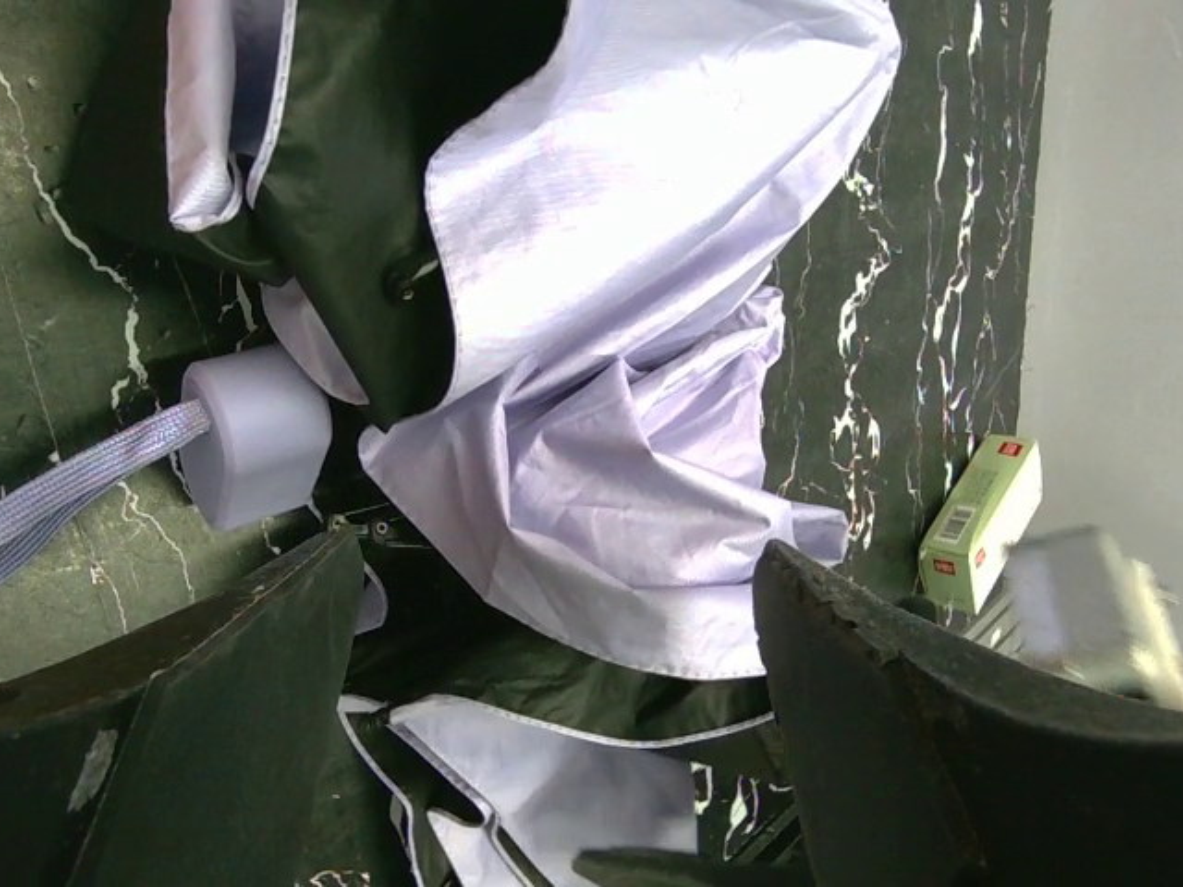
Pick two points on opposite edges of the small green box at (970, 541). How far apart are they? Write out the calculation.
True size ≈ 12.8 cm
Edge pixels: (935, 604), (1029, 438)
Size in the image = √((1029 − 935)² + (604 − 438)²) = 191 px
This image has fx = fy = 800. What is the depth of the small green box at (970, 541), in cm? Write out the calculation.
Depth = focal length × true size / size in the image = 800 × 12.8 / 191 = 53.6 cm
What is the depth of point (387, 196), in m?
0.14
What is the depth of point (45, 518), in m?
0.16
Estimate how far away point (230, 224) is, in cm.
12.9
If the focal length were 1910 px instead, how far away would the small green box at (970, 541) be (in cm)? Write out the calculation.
Depth = focal length × true size / size in the image = 1910 × 12.8 / 191 = 128.0 cm
